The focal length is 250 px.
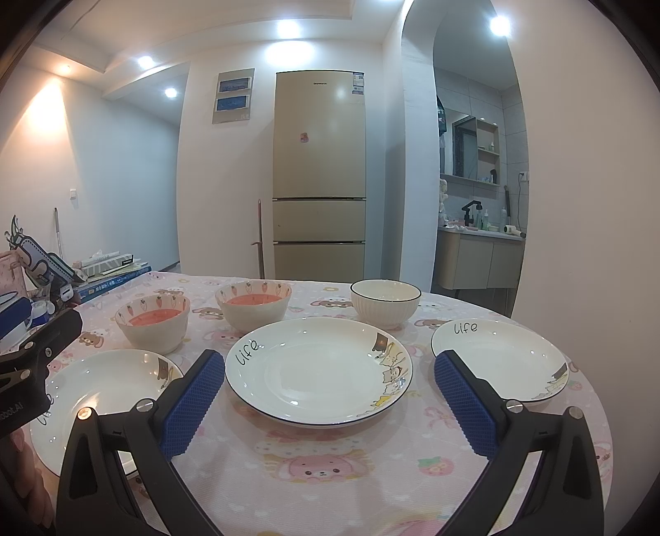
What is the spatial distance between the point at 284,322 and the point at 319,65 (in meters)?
2.11

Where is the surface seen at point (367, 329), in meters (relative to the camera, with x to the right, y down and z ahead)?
(0.051, 0.069, 0.336)

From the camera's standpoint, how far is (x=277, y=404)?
224mm

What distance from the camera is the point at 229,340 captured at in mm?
348

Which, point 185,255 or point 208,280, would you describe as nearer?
point 208,280

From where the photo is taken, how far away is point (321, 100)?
1.18m

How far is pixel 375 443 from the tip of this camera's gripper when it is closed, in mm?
125

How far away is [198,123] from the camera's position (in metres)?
1.58

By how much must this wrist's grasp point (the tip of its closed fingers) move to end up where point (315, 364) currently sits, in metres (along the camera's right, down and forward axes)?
(-0.018, 0.068, 0.166)

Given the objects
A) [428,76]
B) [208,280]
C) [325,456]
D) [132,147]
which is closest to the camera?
[325,456]

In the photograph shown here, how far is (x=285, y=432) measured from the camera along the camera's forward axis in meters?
0.19

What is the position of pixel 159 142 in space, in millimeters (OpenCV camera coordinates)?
(-2377, -1894, 2558)

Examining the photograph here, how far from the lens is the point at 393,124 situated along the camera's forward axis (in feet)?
4.97

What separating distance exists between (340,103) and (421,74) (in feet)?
2.14

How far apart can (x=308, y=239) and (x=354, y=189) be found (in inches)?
15.19

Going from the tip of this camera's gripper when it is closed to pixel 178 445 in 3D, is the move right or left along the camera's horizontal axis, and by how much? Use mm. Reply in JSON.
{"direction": "left", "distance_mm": 50}

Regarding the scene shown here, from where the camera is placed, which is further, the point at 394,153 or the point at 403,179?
the point at 394,153

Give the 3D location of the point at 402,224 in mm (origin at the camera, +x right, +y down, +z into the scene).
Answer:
(450, -332, 1500)

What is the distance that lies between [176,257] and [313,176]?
130.28 inches

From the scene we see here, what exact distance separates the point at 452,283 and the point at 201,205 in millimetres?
1952

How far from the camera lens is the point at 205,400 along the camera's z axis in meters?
0.08

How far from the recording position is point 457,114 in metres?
1.65

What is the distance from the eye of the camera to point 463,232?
147.7 cm

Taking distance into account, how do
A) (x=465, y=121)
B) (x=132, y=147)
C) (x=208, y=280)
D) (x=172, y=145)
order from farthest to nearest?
(x=172, y=145) → (x=132, y=147) → (x=465, y=121) → (x=208, y=280)

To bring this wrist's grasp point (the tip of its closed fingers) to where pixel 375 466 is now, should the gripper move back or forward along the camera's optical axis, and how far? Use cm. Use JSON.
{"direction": "forward", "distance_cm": 3.0}

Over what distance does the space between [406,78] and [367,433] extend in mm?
1811

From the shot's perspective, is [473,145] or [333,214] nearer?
[333,214]
